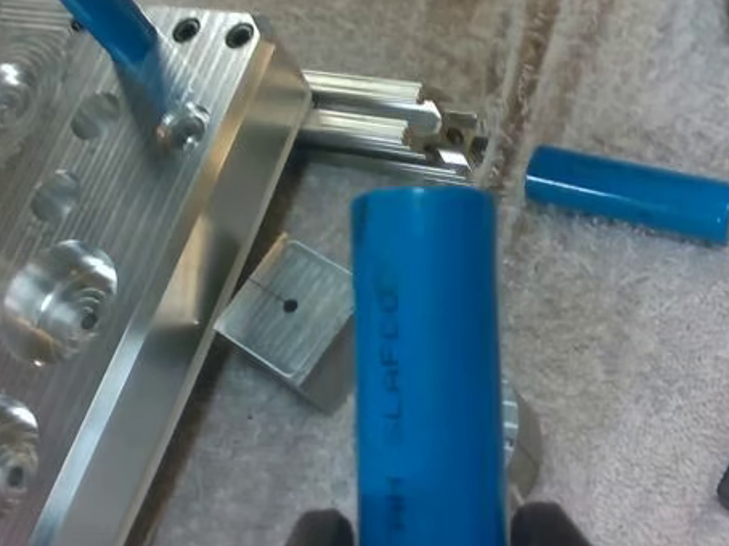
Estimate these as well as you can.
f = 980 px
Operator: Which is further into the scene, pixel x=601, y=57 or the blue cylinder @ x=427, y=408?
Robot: Pixel x=601, y=57
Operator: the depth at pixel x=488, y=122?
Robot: 34.2 cm
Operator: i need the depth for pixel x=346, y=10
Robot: 39.3 cm
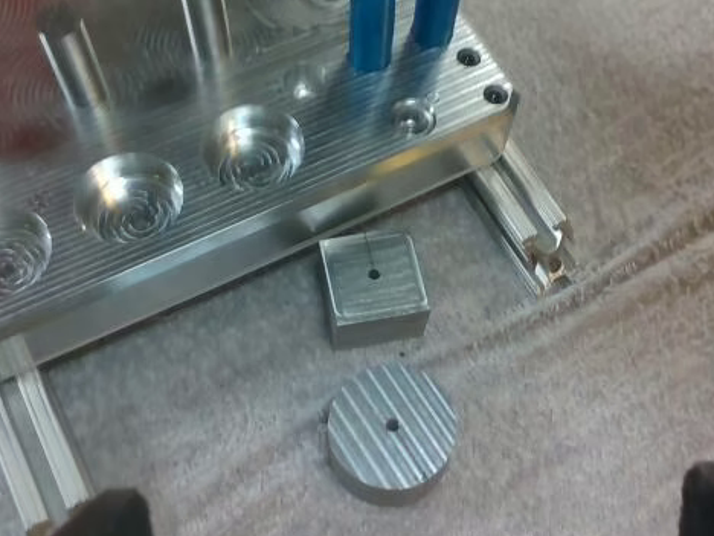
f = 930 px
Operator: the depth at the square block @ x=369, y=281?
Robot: 37.9 cm
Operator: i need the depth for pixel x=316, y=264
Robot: 41.3 cm
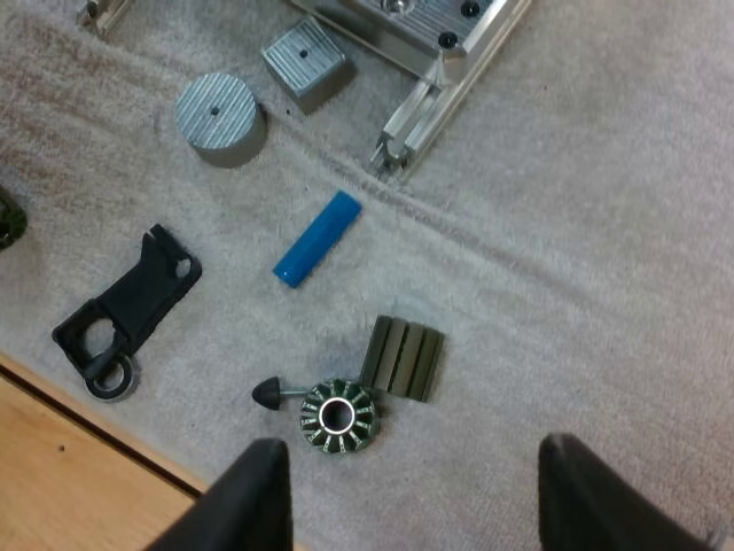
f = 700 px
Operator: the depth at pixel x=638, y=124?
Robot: 42.8 cm
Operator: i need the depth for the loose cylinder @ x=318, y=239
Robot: 41.6 cm
